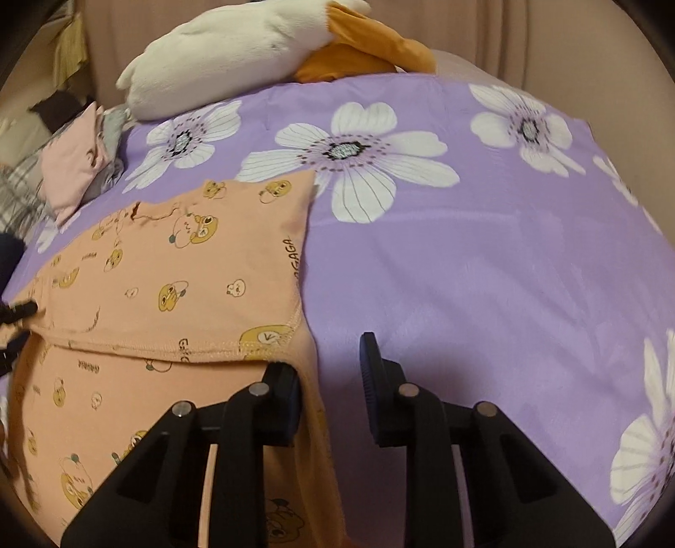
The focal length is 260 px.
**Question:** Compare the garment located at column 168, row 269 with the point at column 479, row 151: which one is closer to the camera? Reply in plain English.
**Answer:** In the comparison between the garment located at column 168, row 269 and the point at column 479, row 151, the closer to the camera is the garment located at column 168, row 269.

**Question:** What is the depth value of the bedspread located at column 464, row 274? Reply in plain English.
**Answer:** The distance between the lens and the bedspread located at column 464, row 274 is 13.7 cm.

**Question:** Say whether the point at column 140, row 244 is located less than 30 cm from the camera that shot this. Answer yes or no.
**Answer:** Yes.

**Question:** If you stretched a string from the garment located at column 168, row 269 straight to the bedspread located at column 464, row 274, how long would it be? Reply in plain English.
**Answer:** In the real scene, the garment located at column 168, row 269 and the bedspread located at column 464, row 274 are separated by 19.3 cm, point to point.

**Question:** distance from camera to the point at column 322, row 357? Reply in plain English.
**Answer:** The z-distance from the camera to the point at column 322, row 357 is 11.4 cm.

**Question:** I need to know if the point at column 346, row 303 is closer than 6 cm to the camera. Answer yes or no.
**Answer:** No.

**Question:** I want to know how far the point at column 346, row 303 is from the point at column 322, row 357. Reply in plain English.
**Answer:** The Euclidean distance from the point at column 346, row 303 to the point at column 322, row 357 measures 3.1 cm.

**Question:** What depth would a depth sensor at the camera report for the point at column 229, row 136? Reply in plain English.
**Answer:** Seen from the camera, the point at column 229, row 136 lies at a depth of 31.9 cm.

